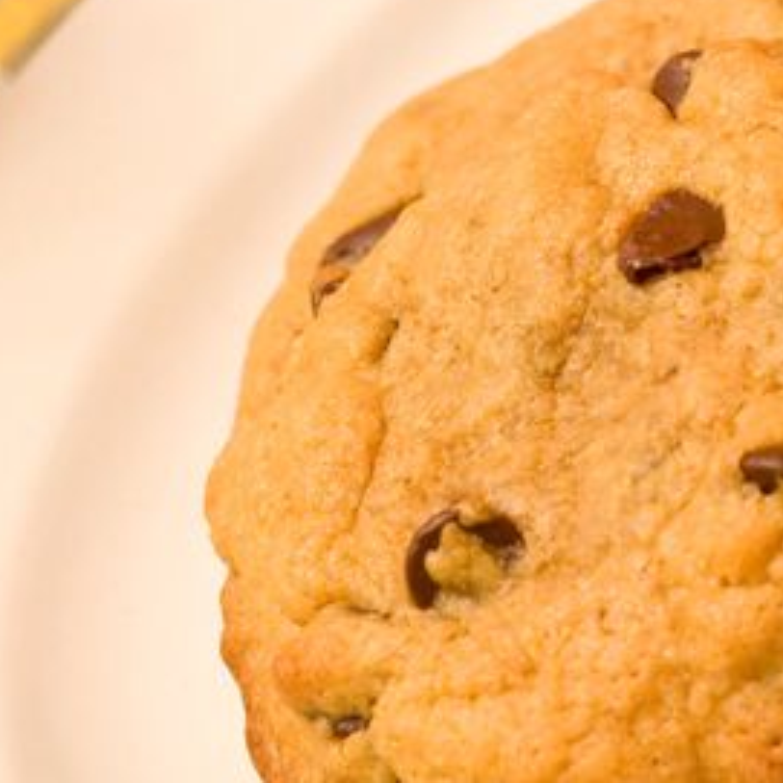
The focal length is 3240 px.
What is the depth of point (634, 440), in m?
0.26
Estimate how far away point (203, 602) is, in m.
0.31
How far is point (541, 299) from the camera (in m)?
0.27
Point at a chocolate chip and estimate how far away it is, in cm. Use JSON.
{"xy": [431, 538], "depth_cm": 26.5}
